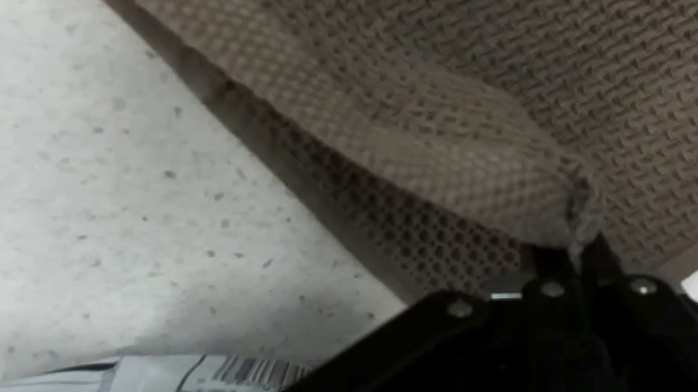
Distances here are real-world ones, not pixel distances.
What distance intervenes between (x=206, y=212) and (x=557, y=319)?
0.358 ft

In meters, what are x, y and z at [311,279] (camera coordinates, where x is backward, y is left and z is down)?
(-0.203, 0.011, 0.025)

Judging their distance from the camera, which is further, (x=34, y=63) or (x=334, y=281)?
(x=334, y=281)

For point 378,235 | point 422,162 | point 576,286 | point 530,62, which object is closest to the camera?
point 576,286

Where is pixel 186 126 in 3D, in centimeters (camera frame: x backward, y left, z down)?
(-17.6, 4.1, -1.8)

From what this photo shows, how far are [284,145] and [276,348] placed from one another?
0.233 feet

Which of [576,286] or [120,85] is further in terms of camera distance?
[120,85]

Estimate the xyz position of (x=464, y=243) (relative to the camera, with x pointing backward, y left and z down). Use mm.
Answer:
(-196, -35, 14)

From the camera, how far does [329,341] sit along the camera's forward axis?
21.5 cm

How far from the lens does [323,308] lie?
209mm

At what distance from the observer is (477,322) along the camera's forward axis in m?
0.114

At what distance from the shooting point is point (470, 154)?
15.3cm

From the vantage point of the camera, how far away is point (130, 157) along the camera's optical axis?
0.177 m

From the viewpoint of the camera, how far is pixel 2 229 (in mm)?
181

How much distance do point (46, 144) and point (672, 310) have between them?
147 millimetres

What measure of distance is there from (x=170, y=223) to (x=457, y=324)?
0.100m

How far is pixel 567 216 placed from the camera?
0.149 metres

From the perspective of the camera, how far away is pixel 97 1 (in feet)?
0.522

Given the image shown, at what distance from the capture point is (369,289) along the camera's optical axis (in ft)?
0.683

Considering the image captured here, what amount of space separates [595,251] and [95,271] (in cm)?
13.2

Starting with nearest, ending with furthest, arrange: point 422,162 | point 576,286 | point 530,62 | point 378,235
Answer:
point 576,286
point 422,162
point 530,62
point 378,235

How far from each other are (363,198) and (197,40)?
6.3cm
